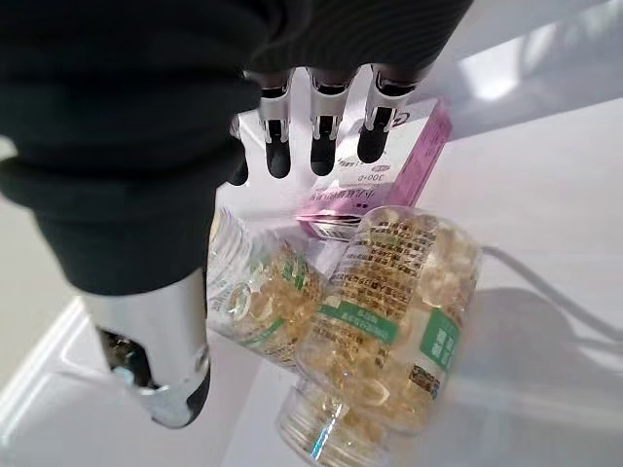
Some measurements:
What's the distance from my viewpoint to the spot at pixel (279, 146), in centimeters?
14.7
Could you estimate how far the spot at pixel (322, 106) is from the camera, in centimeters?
12.5
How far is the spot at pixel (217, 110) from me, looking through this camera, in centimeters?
5.4
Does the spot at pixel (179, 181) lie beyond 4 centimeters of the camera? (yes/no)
yes
